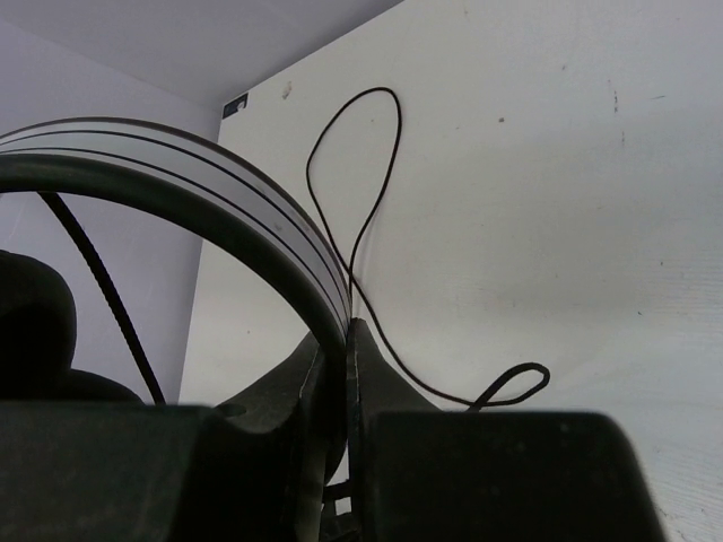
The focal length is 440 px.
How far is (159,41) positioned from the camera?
30.63 inches

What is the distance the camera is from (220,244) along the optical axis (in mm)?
92

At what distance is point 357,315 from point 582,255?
28.6 cm

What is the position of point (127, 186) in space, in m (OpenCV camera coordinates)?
(-0.046, -0.018, 0.086)

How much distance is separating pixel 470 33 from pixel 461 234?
0.799 feet

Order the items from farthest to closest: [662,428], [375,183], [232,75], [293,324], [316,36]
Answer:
[232,75] → [316,36] → [293,324] → [375,183] → [662,428]

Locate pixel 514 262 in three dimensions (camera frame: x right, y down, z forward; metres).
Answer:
(0.149, -0.015, 0.432)

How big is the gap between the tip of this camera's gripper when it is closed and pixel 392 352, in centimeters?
38.5

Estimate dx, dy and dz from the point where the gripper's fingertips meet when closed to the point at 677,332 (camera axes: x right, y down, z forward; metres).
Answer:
(0.243, 0.025, 0.179)

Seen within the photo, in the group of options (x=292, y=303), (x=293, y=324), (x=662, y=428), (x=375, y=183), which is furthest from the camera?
(x=293, y=324)

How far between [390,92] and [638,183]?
35.2cm

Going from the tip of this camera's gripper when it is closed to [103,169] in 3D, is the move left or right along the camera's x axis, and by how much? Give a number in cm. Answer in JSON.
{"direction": "left", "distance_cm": 4.4}

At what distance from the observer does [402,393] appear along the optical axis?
83 mm

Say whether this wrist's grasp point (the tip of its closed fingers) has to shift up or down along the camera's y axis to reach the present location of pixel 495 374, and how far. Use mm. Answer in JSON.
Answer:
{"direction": "down", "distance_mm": 77}

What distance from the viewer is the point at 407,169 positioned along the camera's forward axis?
556 mm

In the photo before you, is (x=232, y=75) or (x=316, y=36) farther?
(x=232, y=75)

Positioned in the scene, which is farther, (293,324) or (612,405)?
(293,324)

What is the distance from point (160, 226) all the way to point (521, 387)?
31.99 inches

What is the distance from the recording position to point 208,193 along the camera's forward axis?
0.093 metres

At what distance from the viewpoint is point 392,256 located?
551mm

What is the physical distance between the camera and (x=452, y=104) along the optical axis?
51.9 centimetres

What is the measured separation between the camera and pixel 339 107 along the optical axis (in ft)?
2.233

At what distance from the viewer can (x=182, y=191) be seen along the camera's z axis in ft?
0.291

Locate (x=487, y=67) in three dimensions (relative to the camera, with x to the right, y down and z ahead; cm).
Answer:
(14.0, -23.6, 49.1)

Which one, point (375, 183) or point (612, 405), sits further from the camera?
point (375, 183)

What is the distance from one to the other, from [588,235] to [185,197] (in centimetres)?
37.8

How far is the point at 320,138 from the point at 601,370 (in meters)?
0.525
